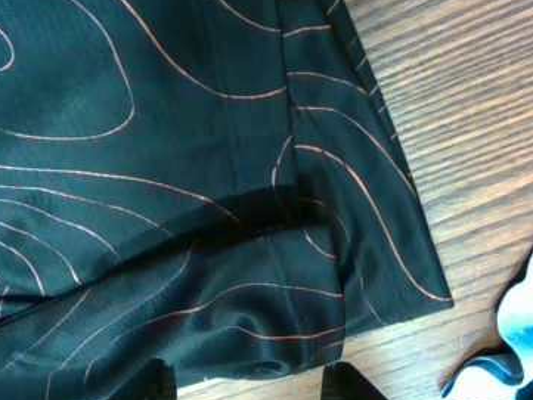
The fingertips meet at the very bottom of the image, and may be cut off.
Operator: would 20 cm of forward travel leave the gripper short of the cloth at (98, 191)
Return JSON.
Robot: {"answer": false}
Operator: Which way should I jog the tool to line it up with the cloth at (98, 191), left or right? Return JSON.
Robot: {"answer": "left"}
